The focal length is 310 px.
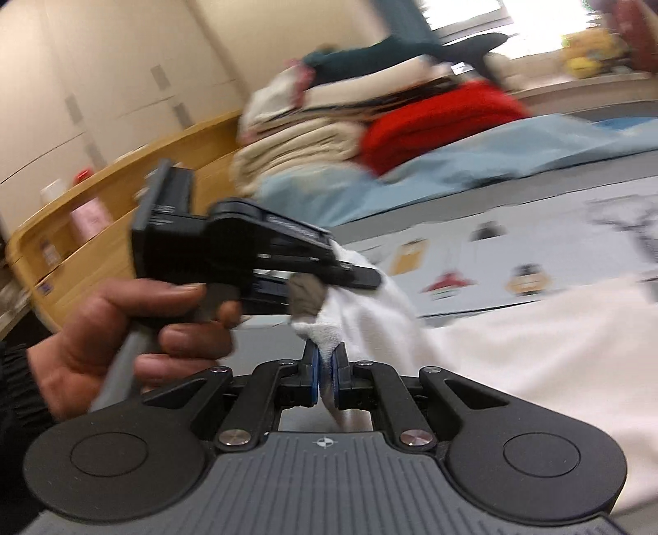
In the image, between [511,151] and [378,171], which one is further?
[378,171]

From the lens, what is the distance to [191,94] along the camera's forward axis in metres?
1.294

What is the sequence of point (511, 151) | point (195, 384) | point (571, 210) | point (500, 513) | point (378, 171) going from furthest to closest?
point (378, 171) → point (511, 151) → point (571, 210) → point (195, 384) → point (500, 513)

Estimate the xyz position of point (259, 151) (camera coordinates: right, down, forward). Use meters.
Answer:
(-0.301, -0.510, 1.136)

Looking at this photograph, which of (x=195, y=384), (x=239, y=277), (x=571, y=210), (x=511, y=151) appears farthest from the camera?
(x=511, y=151)

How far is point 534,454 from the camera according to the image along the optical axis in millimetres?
45

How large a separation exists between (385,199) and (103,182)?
3.318 ft

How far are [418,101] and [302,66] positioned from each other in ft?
1.634

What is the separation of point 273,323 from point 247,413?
558 millimetres

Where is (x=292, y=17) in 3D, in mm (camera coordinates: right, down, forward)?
(-215, -1337, 1137)

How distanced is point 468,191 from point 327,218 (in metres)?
0.472

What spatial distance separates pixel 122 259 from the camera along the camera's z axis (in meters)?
0.881

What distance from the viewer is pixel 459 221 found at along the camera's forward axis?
595 millimetres

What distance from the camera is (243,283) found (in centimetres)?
17.1

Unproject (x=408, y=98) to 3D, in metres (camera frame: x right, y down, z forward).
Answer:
(0.240, -0.586, 0.856)

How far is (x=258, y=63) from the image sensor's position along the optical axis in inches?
52.47

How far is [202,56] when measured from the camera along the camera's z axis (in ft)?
4.340

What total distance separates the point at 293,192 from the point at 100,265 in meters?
0.723

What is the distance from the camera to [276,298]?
18.9 centimetres

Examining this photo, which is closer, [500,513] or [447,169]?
[500,513]

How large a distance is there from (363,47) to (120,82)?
3.934 feet

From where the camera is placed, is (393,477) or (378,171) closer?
(393,477)

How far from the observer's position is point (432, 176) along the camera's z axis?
780mm
